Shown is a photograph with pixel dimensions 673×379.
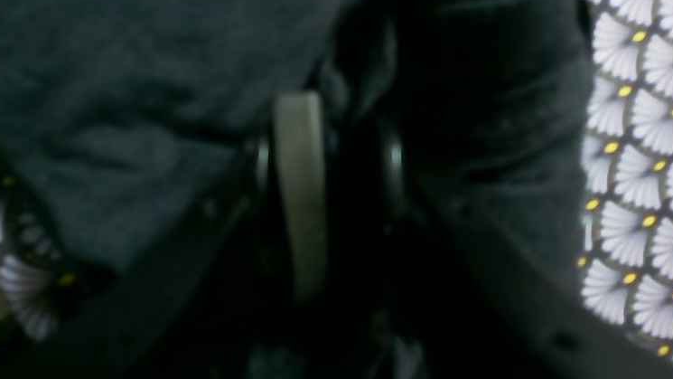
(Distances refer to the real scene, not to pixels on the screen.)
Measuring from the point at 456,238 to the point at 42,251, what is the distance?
0.15m

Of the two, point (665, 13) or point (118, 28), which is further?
point (665, 13)

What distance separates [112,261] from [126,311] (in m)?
0.10

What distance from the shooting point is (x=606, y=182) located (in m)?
0.21

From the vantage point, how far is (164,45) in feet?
0.50

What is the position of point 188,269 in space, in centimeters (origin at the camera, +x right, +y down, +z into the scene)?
(-2.1, 1.1, 7.1)

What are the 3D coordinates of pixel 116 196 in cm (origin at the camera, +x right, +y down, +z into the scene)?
(-6.8, 0.2, 15.4)

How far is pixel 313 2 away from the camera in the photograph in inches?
6.61

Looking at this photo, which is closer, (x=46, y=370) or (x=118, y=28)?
(x=46, y=370)

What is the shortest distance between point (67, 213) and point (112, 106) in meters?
0.04

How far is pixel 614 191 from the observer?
0.21 m

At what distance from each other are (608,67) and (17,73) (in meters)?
0.23

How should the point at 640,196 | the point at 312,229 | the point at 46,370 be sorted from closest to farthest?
the point at 46,370
the point at 312,229
the point at 640,196

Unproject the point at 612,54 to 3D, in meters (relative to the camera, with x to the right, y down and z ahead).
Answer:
(0.122, -0.060, 0.215)

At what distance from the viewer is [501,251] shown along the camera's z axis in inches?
2.85

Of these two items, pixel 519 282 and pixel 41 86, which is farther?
pixel 41 86

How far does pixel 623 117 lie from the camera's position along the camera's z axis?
21.5 cm

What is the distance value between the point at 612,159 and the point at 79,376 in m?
0.22

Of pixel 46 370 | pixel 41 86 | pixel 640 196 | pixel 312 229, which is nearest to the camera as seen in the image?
pixel 46 370

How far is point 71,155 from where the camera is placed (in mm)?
150

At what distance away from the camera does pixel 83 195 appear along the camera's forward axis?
151mm

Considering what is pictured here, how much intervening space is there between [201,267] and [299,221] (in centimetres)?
2.9

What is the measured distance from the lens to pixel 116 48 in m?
0.15
